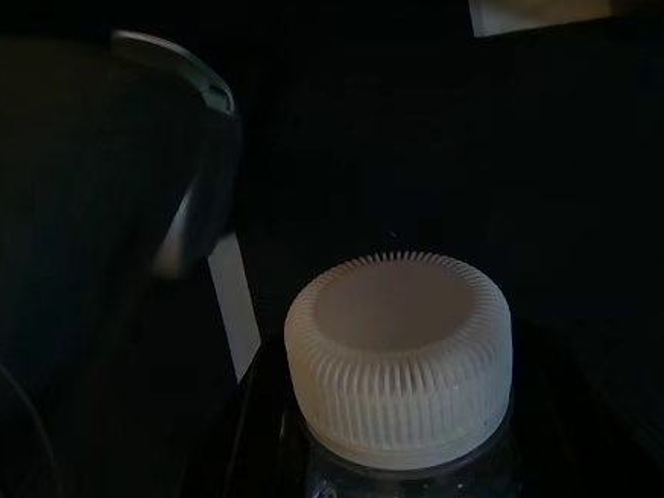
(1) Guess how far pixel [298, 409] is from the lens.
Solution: About 72 mm.
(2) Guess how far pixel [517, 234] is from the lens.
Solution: About 646 mm.
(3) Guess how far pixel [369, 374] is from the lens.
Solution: About 68 mm.
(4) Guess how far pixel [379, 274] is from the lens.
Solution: About 81 mm.
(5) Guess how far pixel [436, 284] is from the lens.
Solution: About 78 mm.
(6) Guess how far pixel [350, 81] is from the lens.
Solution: About 594 mm.
